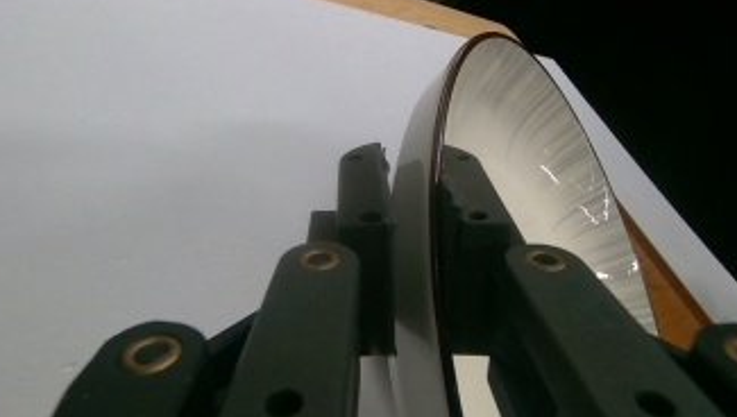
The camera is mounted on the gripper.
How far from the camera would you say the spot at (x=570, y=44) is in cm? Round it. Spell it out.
one hundred seventeen centimetres
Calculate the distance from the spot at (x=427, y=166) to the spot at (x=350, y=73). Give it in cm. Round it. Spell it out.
thirty-one centimetres
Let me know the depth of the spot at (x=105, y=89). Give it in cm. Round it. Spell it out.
twenty-five centimetres
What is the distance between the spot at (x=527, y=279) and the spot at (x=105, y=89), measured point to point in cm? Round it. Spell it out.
twenty-four centimetres
